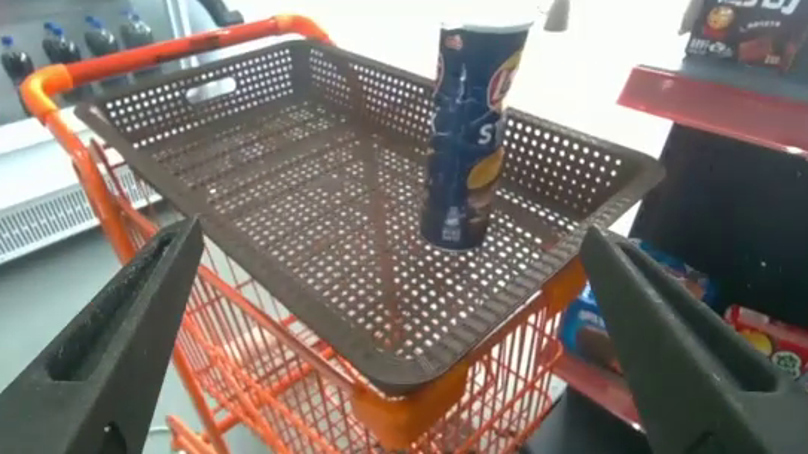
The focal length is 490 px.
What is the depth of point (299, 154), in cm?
60.3
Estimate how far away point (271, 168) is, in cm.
58.0
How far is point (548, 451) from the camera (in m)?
1.036
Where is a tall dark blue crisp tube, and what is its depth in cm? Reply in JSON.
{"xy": [476, 142], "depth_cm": 38.0}
